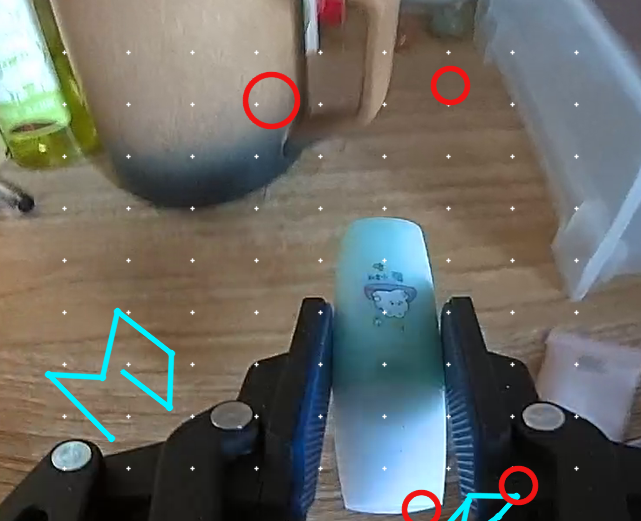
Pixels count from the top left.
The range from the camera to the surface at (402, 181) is 204mm.
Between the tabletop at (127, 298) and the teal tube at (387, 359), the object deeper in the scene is the tabletop.
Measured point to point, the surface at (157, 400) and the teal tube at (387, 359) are 88mm apart.
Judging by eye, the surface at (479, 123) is 222mm from the camera.
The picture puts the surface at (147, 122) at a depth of 161mm.
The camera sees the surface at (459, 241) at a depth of 187mm.
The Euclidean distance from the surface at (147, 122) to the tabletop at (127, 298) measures 61mm.
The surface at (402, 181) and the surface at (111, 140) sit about 111mm from each other.
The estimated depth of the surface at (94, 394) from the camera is 161mm.
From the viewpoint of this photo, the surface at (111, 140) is 177mm away.
